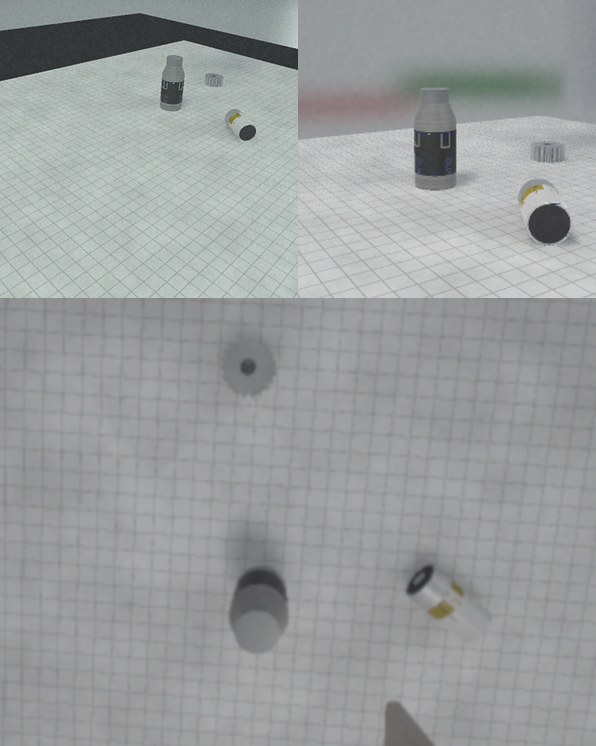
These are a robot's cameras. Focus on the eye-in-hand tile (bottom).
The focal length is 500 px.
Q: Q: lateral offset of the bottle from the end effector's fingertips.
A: 1.1cm to the right
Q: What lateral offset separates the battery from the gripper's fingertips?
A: 15.8cm to the right
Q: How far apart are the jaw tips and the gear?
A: 32.2cm
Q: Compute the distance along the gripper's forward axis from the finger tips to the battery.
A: 27.7cm
